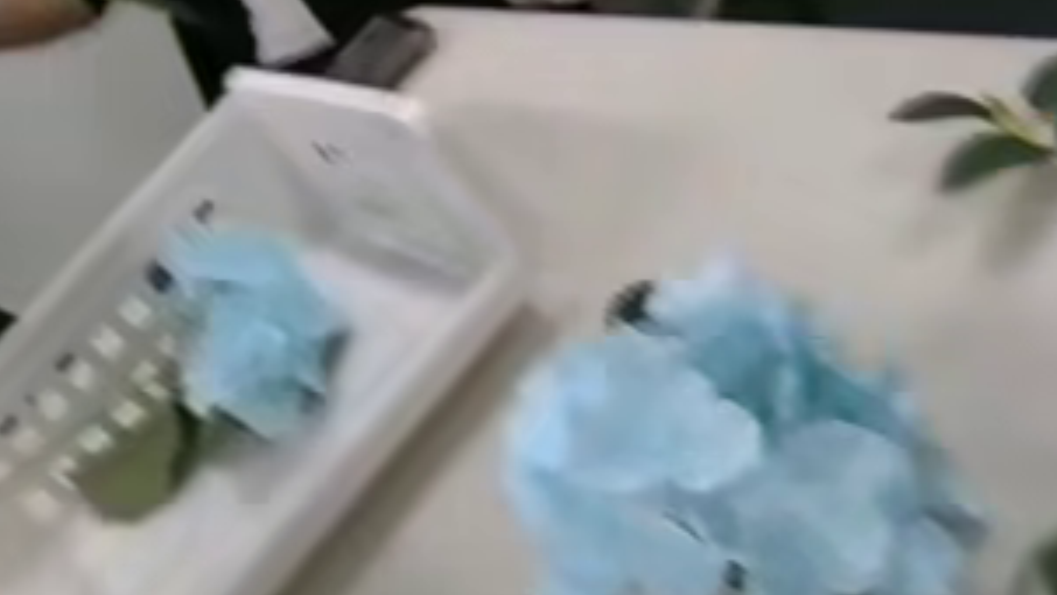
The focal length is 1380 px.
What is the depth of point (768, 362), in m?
0.451
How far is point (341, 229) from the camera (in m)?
0.871
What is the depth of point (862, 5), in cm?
211.9
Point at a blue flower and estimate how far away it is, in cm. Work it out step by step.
Location: (257, 337)
Edges: (182, 307), (330, 359)
Size in pixels = √((330 - 182)² + (359 - 307)²) = 157 px
Physical size ≈ 8.6 cm
Distance = focal length · physical size / size in pixels = 1380 · 8.6 / 157 = 75.6 cm
